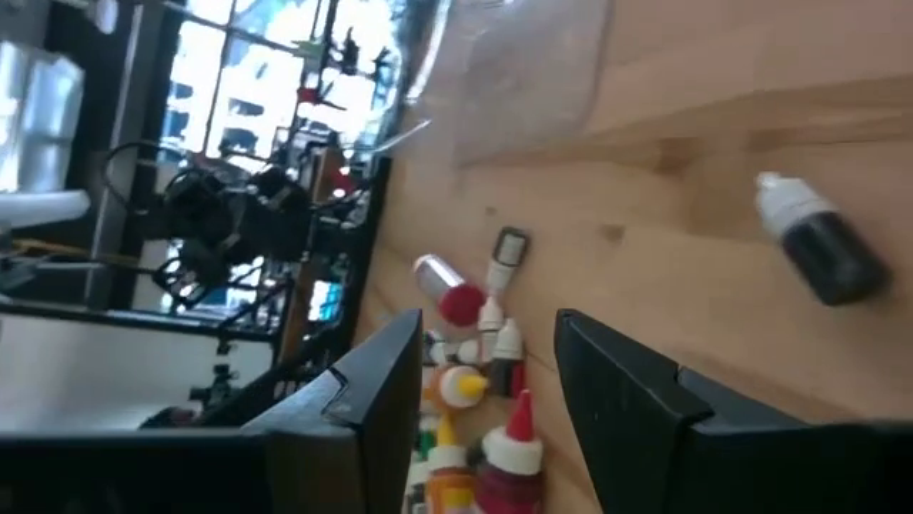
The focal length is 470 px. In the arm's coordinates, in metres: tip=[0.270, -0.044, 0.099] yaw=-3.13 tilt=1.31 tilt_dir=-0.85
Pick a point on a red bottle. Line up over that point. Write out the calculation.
Red bottle: at (508, 477)
Going straight down, the gripper lands at: (805, 373)
Gap right in the picture ≈ -0.139 m
Gap up in the picture ≈ -0.027 m
Picture right, in the arm's axes = (cos(yaw), sin(yaw)) = (cos(-3.13), sin(-3.13)) = (-1.000, -0.012)
Picture up, in the arm's axes = (-sin(yaw), cos(yaw)) = (0.012, -1.000)
Move = gap right × picture right + gap up × picture up = -0.139 × (-1.000, -0.012) + (-0.027) × (0.012, -1.000) = (0.139, 0.029) m
Goal = tip + move = (0.270, -0.044) + (0.139, 0.029) = (0.409, -0.015) m
Distance to move = √(0.139² + 0.029²) = 0.142 m
Lined up before moving (within 0.02 m)? 0.142 ≥ 0.02, so no
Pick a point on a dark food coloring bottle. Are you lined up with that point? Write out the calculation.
Dark food coloring bottle: at (835, 261)
Going straight down, the gripper lands at: (805, 373)
Gap right in the picture ≈ 0.025 m
Gap up in the picture ≈ 0.026 m
Picture right, in the arm's axes = (cos(yaw), sin(yaw)) = (cos(-3.13), sin(-3.13)) = (-1.000, -0.012)
Picture up, in the arm's axes = (-sin(yaw), cos(yaw)) = (0.012, -1.000)
Move = gap right × picture right + gap up × picture up = 0.025 × (-1.000, -0.012) + 0.026 × (0.012, -1.000) = (-0.025, -0.026) m
Goal = tip + move = (0.270, -0.044) + (-0.025, -0.026) = (0.245, -0.070) m
Distance to move = √((-0.025)² + (-0.026)²) = 0.036 m
Lined up (within 0.02 m)? 0.036 ≥ 0.02, so no
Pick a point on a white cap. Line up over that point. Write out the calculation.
White cap: at (788, 200)
Going straight down, the gripper lands at: (805, 373)
Gap right in the picture ≈ 0.019 m, after correcting for the viewing angle (in raw pixels, the point is left of the landing spot)
Gap up in the picture ≈ 0.051 m
Picture right, in the arm's axes = (cos(yaw), sin(yaw)) = (cos(-3.13), sin(-3.13)) = (-1.000, -0.012)
Picture up, in the arm's axes = (-sin(yaw), cos(yaw)) = (0.012, -1.000)
Move = gap right × picture right + gap up × picture up = 0.019 × (-1.000, -0.012) + 0.051 × (0.012, -1.000) = (-0.018, -0.051) m
Goal = tip + move = (0.270, -0.044) + (-0.018, -0.051) = (0.252, -0.095) m
Distance to move = √((-0.018)² + (-0.051)²) = 0.054 m
Lined up before moving (within 0.02 m)? 0.054 ≥ 0.02, so no
